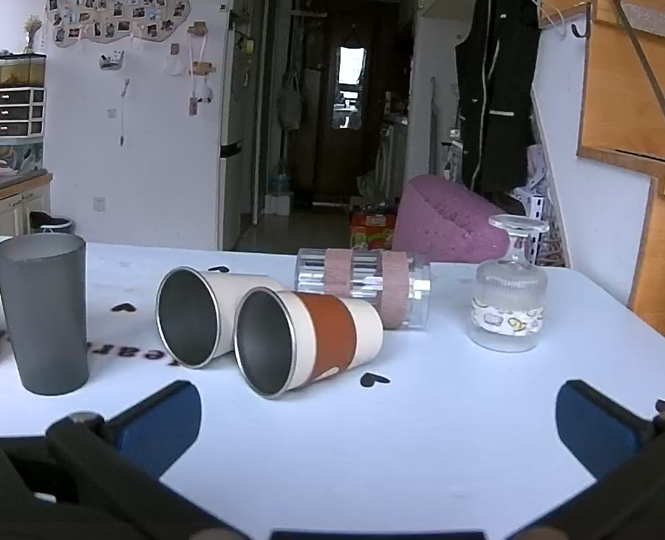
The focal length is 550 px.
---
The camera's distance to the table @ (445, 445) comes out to 354 millimetres.
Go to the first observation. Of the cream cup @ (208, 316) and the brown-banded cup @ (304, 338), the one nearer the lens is the brown-banded cup.
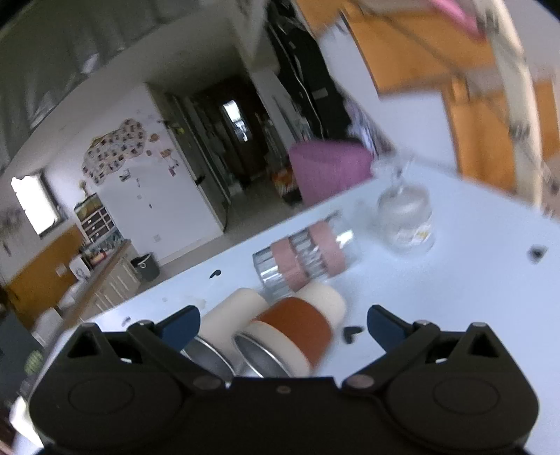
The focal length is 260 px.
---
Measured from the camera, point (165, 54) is 1651 millimetres away.
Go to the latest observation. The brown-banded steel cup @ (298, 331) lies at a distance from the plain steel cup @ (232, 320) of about 85 millimetres.
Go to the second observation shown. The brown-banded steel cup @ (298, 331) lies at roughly 212 millimetres from the camera.
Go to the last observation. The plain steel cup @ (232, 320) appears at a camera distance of 264 millimetres.
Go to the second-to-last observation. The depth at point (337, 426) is 376 millimetres.
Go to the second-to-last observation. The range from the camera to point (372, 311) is 446 millimetres.
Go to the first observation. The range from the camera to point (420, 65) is 2753 millimetres.
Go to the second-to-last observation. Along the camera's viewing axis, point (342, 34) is 4387 millimetres out.
